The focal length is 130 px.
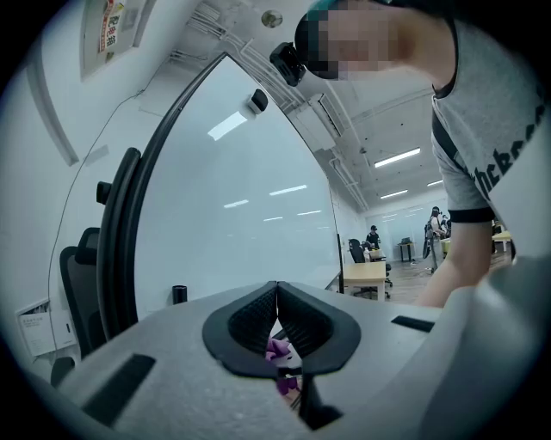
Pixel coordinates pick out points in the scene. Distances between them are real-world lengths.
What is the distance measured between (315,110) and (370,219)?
509.5cm

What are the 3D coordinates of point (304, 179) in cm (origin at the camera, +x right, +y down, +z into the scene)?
(15.5, -18.8, 60.9)

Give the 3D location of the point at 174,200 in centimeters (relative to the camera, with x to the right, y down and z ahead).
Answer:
(-13.4, -2.4, 15.3)

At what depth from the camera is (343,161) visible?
8.960ft

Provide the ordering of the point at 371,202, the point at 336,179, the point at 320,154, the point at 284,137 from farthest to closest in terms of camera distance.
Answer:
the point at 371,202, the point at 336,179, the point at 320,154, the point at 284,137

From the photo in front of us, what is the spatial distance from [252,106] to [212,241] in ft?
1.334

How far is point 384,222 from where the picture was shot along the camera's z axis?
4.391 metres

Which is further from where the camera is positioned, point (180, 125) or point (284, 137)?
point (284, 137)

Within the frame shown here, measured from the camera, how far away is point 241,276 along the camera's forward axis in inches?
8.87

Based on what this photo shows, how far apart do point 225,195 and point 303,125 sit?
86.05 inches

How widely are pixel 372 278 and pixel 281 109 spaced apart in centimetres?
140.1

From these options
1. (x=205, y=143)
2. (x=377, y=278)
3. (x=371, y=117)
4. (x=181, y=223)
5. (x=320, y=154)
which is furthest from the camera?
(x=320, y=154)

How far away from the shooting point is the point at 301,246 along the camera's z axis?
46.1 cm

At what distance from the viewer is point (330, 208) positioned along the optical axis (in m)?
1.005

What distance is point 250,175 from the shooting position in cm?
29.2

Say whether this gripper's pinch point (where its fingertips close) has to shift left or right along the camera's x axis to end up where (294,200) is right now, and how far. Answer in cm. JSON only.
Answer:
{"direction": "right", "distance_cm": 7.0}

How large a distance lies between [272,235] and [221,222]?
0.146 meters

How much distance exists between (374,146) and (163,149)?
14.614ft

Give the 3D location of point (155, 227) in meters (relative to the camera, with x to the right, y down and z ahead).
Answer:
(-0.143, 0.012, 0.128)

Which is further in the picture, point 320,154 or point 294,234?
point 320,154

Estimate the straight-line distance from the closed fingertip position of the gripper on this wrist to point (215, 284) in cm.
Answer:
13.0

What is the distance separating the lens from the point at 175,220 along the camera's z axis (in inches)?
5.94

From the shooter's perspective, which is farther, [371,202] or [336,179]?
[371,202]

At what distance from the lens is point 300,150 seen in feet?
2.183

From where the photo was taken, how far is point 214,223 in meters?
0.202

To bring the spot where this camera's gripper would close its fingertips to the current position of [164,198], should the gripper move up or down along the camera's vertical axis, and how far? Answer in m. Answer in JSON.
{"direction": "up", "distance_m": 0.079}

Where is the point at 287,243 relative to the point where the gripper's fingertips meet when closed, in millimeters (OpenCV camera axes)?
(38, 24, 273)
